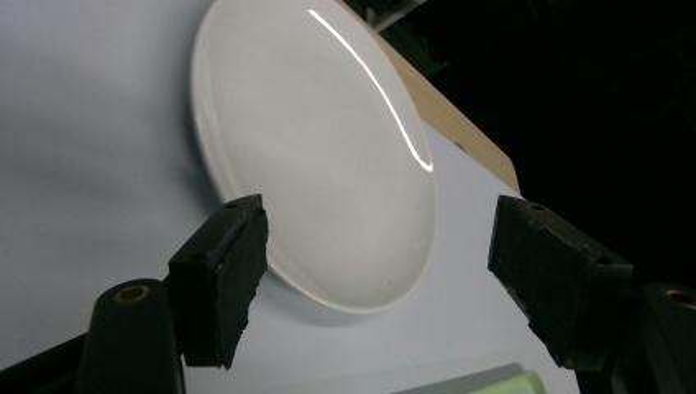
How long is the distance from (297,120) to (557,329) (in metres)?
0.177

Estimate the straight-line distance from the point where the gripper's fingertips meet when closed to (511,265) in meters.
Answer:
0.040

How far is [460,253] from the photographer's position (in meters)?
0.345

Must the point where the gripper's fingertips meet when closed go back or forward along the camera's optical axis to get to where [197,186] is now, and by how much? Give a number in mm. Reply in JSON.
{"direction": "forward", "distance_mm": 47}

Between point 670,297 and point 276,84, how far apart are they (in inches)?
7.77

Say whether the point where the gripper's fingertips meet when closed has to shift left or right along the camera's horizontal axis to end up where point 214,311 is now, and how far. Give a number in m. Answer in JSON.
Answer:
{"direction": "left", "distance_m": 0.035}

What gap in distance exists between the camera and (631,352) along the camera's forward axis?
65 millimetres

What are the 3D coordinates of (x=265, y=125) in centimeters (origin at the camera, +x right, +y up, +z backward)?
(-4.6, 4.0, -19.7)

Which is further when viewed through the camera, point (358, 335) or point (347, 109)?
point (347, 109)

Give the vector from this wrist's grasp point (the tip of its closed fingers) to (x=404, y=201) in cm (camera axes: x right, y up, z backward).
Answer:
(3.4, 0.5, -16.3)

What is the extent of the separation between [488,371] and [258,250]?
30.7cm

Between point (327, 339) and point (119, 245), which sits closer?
point (119, 245)

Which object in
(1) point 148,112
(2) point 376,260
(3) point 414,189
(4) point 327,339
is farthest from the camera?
(3) point 414,189

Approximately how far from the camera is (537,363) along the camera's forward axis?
429 millimetres

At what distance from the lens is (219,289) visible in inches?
2.66

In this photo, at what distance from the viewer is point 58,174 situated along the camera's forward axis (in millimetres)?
123

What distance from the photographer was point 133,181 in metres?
0.141

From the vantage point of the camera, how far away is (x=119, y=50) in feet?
0.489

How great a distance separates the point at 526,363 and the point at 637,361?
15.87 inches

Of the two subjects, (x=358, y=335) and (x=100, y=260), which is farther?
(x=358, y=335)

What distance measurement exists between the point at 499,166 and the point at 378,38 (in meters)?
0.275

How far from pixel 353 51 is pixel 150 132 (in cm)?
16.6

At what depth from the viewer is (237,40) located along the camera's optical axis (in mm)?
191

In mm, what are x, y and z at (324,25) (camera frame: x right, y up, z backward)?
(-17, 118, -244)

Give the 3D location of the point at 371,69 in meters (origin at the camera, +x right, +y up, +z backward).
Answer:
(0.018, 0.099, -0.278)

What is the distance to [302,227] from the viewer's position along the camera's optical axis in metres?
0.200

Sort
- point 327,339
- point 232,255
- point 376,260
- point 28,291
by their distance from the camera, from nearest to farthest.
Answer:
point 232,255
point 28,291
point 327,339
point 376,260
